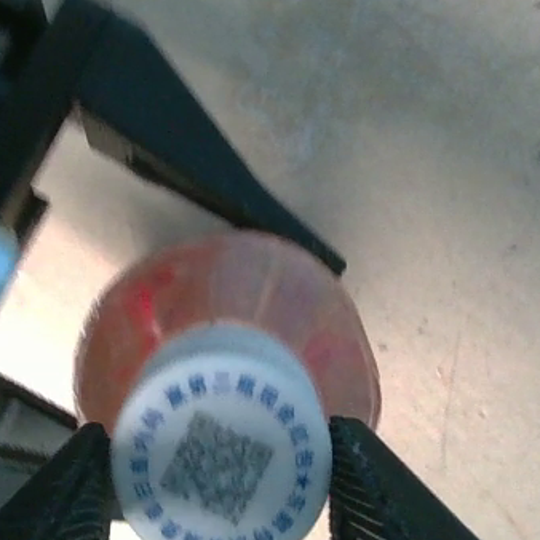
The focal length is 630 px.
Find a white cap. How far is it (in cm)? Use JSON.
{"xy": [221, 435], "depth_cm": 8.6}
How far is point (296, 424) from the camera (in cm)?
8.5
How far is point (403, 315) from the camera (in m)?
0.267
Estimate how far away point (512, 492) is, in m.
0.265
